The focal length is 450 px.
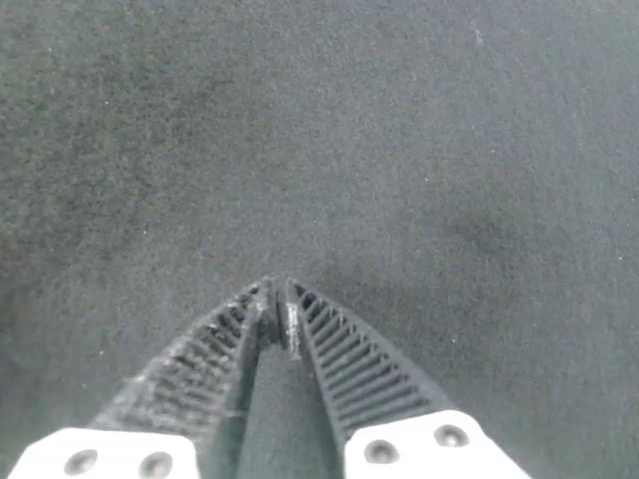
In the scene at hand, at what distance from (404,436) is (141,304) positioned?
11.3 centimetres

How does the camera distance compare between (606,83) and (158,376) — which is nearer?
(158,376)

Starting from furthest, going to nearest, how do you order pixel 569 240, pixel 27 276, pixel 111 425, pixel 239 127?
pixel 569 240, pixel 239 127, pixel 27 276, pixel 111 425

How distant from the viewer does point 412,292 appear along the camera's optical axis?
0.184 meters

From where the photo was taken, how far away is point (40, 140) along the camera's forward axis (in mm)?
166

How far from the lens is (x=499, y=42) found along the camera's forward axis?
9.26 inches

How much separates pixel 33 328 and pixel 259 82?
5.00 inches

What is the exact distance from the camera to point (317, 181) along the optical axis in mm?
188

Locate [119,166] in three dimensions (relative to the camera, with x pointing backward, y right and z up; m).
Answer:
(-0.170, -0.078, 0.028)

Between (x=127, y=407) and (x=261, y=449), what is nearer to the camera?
(x=127, y=407)

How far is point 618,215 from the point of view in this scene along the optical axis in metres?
0.221

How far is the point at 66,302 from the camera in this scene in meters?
0.152

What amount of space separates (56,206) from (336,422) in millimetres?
132

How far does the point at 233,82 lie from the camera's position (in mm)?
192

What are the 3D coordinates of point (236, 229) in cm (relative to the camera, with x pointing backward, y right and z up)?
(-17.4, -3.5, 0.4)

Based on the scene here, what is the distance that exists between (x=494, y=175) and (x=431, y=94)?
4.9 cm

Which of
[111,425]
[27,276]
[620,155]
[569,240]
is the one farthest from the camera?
[620,155]

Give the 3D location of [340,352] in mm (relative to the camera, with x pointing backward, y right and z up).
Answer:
(-105, 3, -26)

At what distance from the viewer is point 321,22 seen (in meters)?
0.212

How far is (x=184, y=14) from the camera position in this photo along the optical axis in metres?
0.196

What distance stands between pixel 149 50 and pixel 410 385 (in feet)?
0.558

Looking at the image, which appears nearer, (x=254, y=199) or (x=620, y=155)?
(x=254, y=199)
